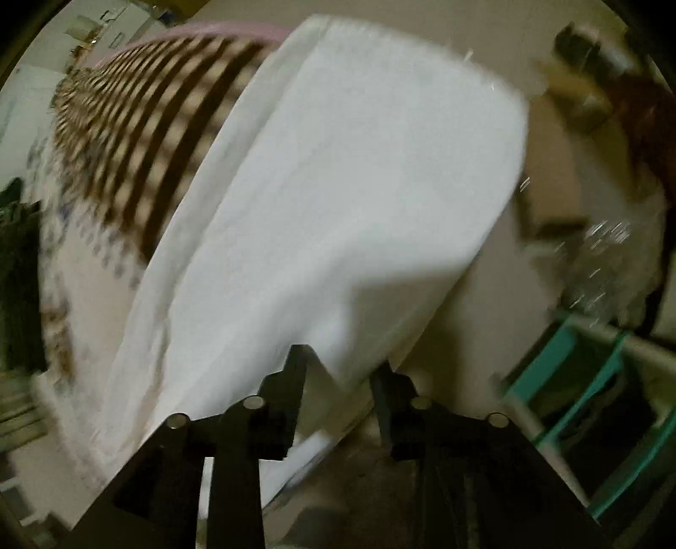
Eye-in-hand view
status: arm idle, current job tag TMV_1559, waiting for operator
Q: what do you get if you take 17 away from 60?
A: 43
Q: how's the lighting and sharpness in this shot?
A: dim and a bit blurry
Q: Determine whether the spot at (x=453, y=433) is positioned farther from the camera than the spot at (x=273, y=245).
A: nope
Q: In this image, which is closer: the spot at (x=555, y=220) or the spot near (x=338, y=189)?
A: the spot near (x=338, y=189)
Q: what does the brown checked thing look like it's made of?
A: It looks like woven fabric.
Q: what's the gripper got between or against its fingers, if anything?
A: a white cloth item
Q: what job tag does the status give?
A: TMV_1559
